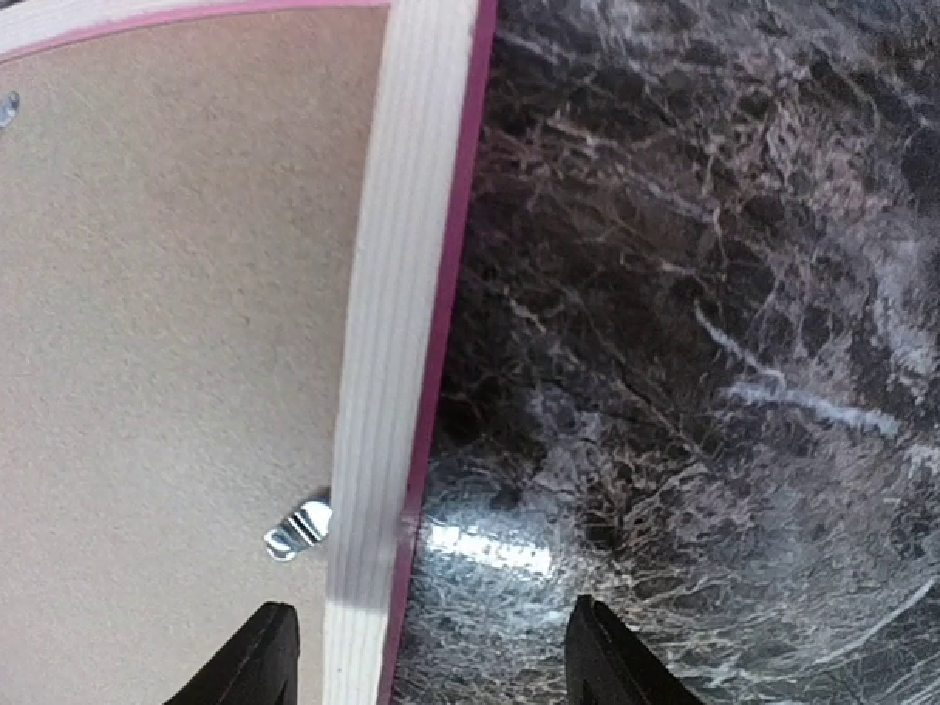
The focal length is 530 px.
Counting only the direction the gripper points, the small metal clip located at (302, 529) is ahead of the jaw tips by 0.02 metres.
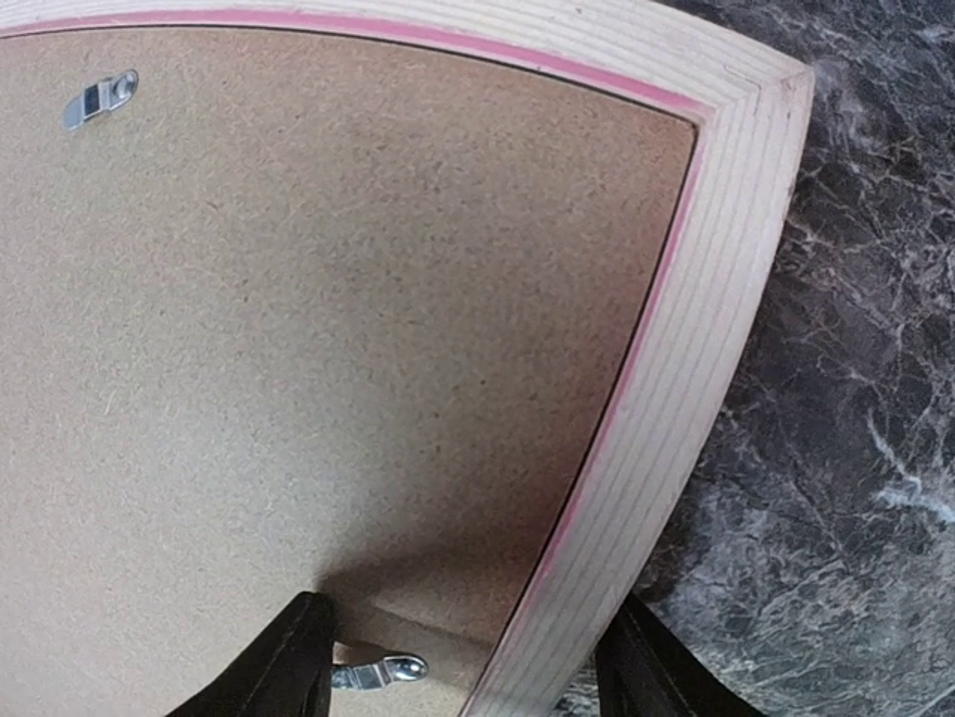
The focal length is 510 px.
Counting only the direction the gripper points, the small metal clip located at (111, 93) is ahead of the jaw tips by 0.05 metres.
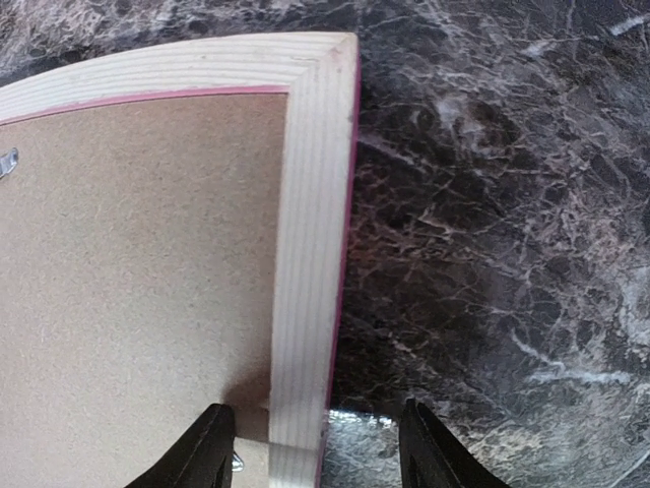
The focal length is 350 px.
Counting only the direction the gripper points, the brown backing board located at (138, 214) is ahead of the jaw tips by 0.03 metres.
